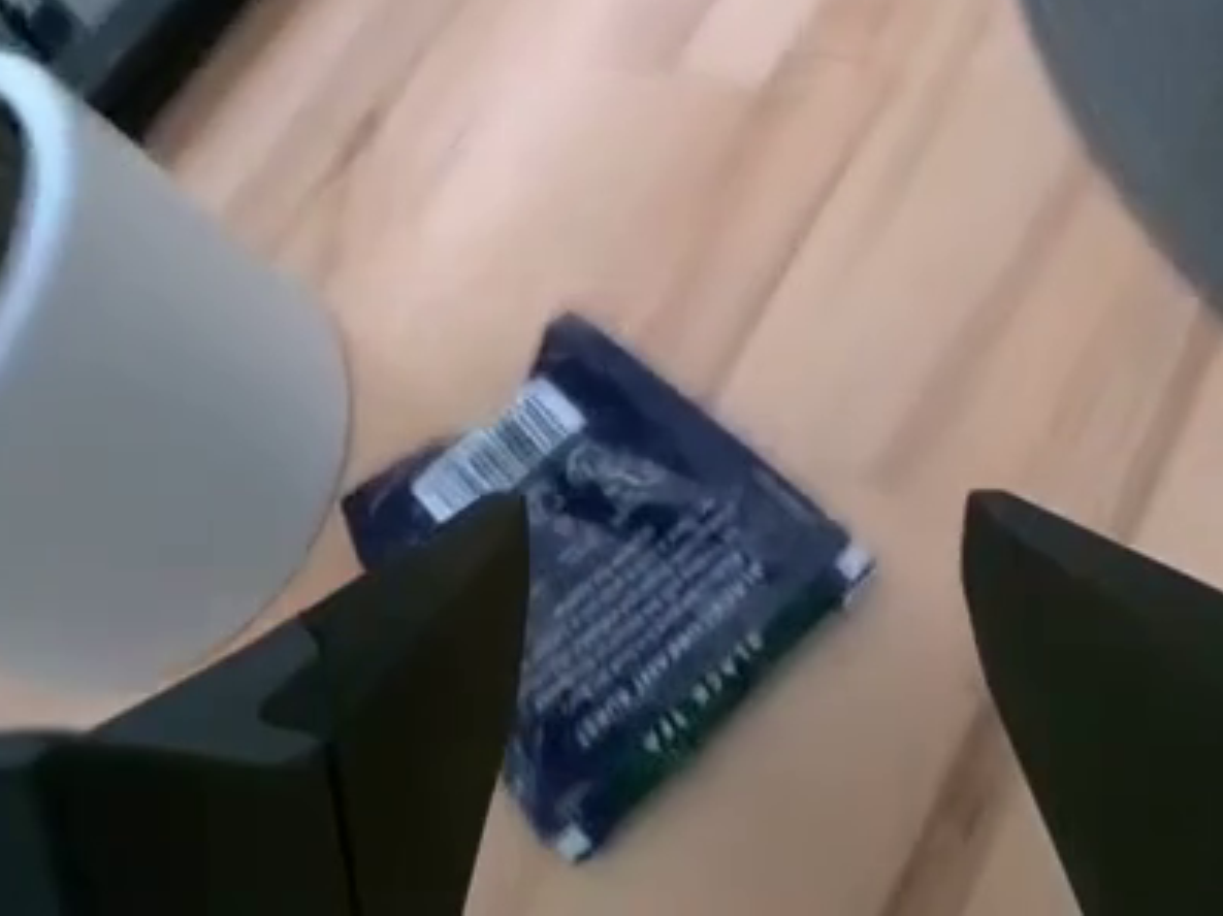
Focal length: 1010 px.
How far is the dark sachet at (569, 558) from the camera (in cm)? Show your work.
Actual size ≈ 6.4 cm
Endpoints: (454, 443), (727, 716)
Size in the image = √((727 − 454)² + (716 − 443)²) = 386 px
Distance = focal length × actual size / size in the image = 1010 × 6.4 / 386 = 16.7 cm
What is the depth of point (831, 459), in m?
0.168
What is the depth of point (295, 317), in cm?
19.8
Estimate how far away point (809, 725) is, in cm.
15.0
